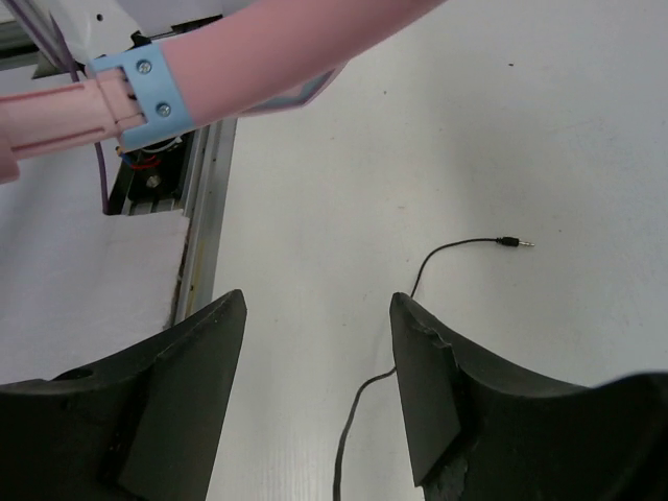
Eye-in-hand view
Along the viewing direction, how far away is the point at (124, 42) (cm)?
Around 42.6 centimetres
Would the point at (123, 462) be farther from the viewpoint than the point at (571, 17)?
No
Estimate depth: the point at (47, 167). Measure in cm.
Around 59.6 centimetres
